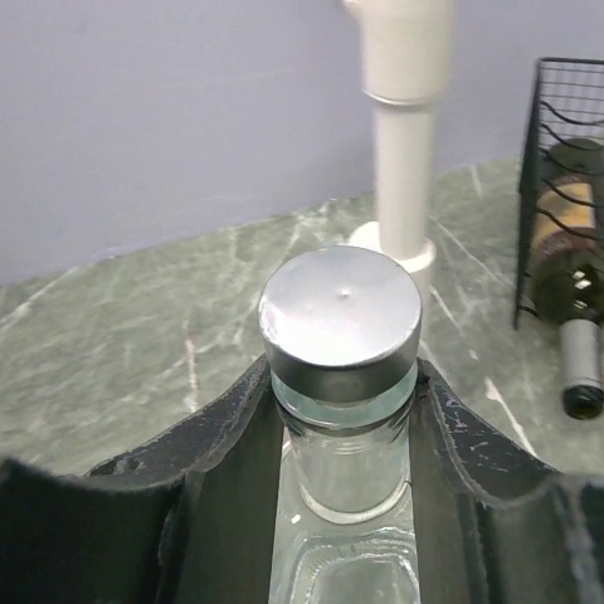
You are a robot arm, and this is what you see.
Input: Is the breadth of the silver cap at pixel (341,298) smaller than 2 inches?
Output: yes
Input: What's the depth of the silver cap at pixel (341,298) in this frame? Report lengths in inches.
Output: 4.3
